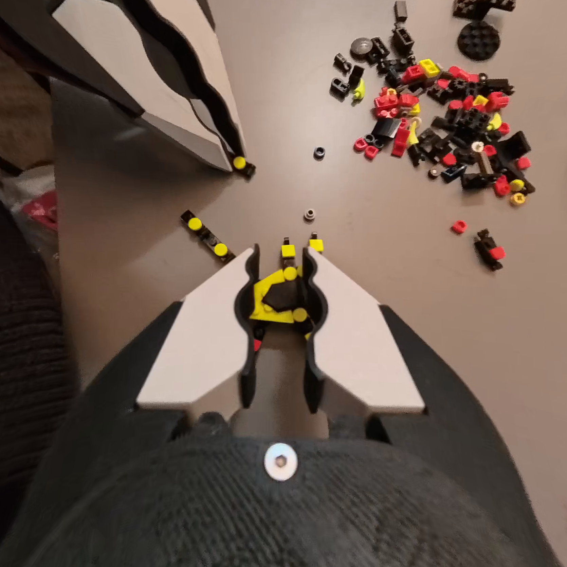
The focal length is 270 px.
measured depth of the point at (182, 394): 6.6 cm
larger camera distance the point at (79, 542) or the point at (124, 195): The point at (124, 195)
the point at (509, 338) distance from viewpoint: 17.8 cm
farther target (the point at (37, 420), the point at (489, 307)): The point at (489, 307)
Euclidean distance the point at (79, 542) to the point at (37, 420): 12.0 cm
